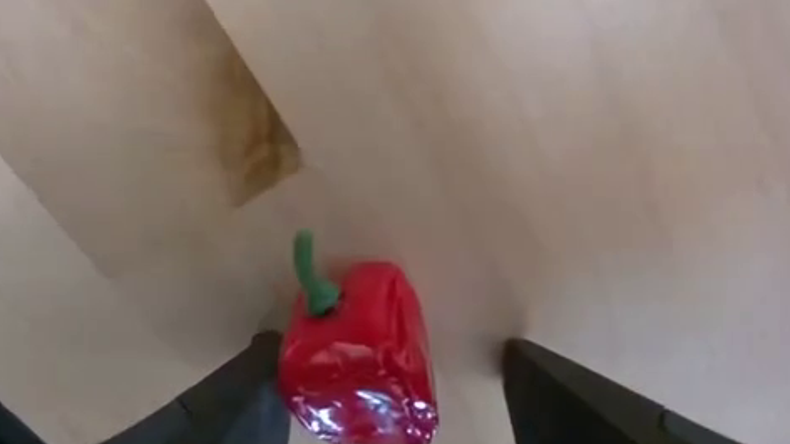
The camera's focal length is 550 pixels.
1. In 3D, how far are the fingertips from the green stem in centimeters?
2.9
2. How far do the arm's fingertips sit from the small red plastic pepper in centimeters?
3.1
